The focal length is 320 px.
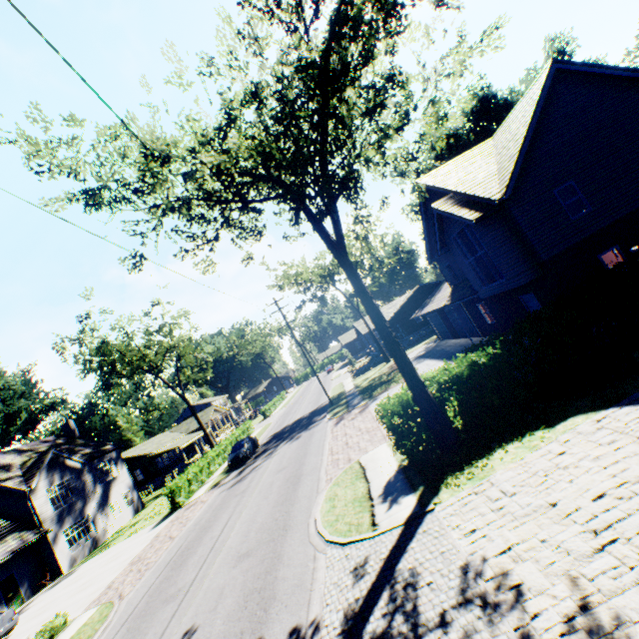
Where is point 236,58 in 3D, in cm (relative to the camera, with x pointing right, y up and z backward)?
(-202, 631, -773)

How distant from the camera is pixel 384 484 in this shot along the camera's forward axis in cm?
1034

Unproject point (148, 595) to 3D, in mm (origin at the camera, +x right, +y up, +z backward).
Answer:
(-6569, -10592, -12258)

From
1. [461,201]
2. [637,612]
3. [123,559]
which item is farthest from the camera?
[123,559]

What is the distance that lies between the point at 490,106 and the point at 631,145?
122 ft

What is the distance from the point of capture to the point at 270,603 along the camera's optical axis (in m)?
7.93

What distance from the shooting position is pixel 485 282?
17531 mm

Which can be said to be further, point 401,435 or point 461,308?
point 461,308

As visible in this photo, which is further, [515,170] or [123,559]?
[123,559]

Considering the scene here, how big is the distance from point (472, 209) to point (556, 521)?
1343cm

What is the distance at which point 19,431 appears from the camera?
5500cm

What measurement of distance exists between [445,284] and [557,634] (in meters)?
29.8

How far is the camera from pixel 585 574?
4.73 metres

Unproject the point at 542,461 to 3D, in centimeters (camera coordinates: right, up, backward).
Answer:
(527, -336, -754)

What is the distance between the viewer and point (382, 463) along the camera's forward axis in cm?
1195

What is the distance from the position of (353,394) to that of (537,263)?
19.1 m

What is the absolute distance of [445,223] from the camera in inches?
713

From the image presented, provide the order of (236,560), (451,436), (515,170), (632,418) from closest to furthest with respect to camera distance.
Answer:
(632,418) → (451,436) → (236,560) → (515,170)

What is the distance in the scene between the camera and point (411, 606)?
18.7 feet

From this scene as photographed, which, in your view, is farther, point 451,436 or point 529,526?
point 451,436

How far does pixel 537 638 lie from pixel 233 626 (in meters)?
6.98

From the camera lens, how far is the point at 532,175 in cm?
1473

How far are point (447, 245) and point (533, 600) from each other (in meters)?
17.4
